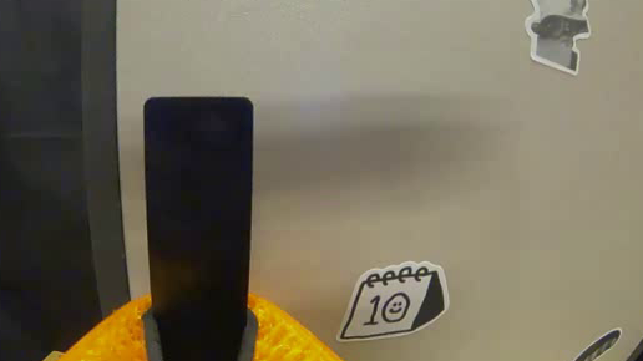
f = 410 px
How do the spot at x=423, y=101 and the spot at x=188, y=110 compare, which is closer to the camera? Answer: spot at x=188, y=110
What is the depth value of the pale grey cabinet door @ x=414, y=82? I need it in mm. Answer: 131
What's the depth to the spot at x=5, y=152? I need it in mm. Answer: 290
